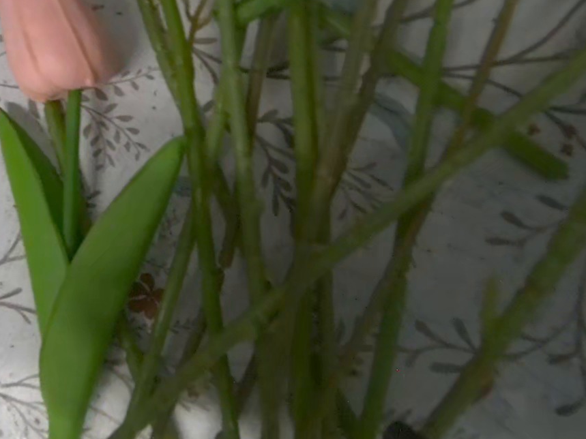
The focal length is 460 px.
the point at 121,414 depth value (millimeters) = 148
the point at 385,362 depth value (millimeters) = 146
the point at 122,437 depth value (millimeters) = 120
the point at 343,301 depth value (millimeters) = 156
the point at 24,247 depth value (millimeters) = 135
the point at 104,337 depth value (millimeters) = 130
